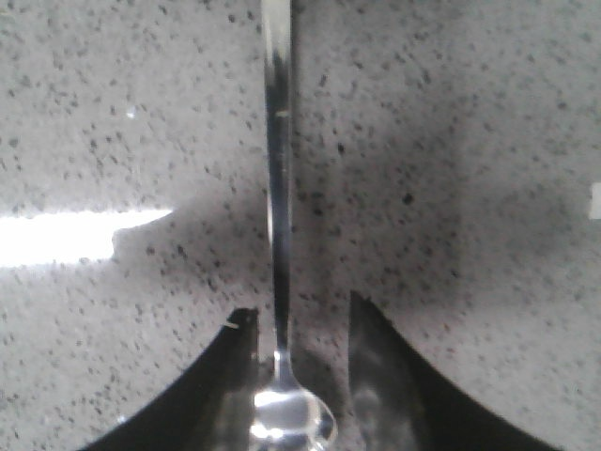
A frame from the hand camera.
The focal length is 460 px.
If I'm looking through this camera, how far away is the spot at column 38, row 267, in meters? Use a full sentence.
The z-distance from the camera to the spot at column 38, row 267 is 0.142 m.
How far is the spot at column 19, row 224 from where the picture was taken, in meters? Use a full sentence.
From the viewpoint of this photo, the spot at column 19, row 224 is 0.139 m away.
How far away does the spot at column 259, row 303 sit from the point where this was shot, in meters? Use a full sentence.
The range from the camera to the spot at column 259, row 303 is 0.151 m.
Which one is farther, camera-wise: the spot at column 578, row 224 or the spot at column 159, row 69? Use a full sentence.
Between the spot at column 578, row 224 and the spot at column 159, row 69, the one lying at greater depth is the spot at column 578, row 224.
